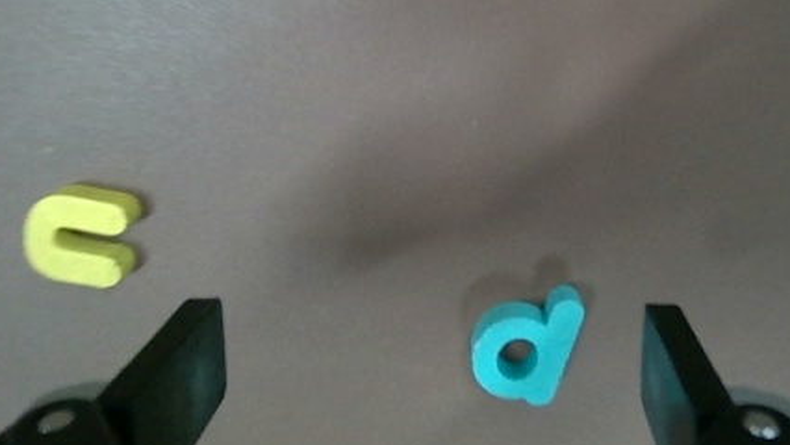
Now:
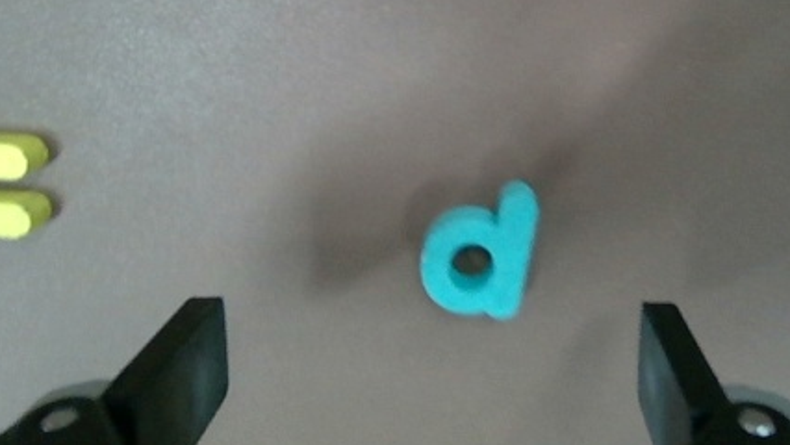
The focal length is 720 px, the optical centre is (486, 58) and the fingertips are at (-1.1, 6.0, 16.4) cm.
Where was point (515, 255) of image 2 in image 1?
[558, 350]
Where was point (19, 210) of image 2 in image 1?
[109, 262]
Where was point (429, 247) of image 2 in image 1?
[481, 338]
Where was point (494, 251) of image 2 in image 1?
[539, 346]
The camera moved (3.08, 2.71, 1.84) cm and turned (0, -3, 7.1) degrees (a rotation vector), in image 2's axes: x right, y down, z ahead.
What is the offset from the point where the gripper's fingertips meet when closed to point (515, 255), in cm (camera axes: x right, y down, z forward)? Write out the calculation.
Match in image 1: (558, 350)
Lens distortion: small
Without the rotation = (558, 350) rotated by (0, 3, -7.1) degrees = (632, 339)
Parallax in x = 632 - 515 = 117 px
Pixels from centre = 632 - 486 = 146 px
Depth = (focal length * move right - pixels from centre * move ahead) / parallax = (720 * 3.08 - 146 * 1.84) / 117 = (2217.6 - 268.64) / 117 = 1948.96 / 117 = 16.7 cm
Right of the camera = (x - centre x) * depth / focal length = (515 - 486) * 16.7 / 720 = 0.7 cm
Down from the camera = (y - centre y) * depth / focal length = (255 - 58) * 16.7 / 720 = 4.6 cm
Offset = (right, down, depth) - fingertips = (0.7, 4.6, 16.7) - (-1.1, 6.0, 16.4) = (1.8, -1.4, 0.3) cm
Is that point where the fingertips would close? maybe
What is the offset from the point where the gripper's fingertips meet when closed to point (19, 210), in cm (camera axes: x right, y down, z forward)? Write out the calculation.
Match in image 1: (109, 262)
Lens distortion: small
Without the rotation = (109, 262) rotated by (0, 3, -7.1) degrees = (183, 299)
Parallax in x = 183 - 19 = 164 px
Pixels from centre = 183 - 486 = -303 px
Depth = (focal length * move right - pixels from centre * move ahead) / parallax = (720 * 3.08 - (-303) * 1.84) / 164 = (2217.6 - (-557.52)) / 164 = 2775.12 / 164 = 16.9 cm
Right of the camera: about -11.1 cm
Down from the camera: about 3.6 cm
Offset = (right, down, depth) - fingertips = (-11.1, 3.6, 16.9) - (-1.1, 6.0, 16.4) = (-10.0, -2.4, 0.5) cm
Is that point where the fingertips would close? no
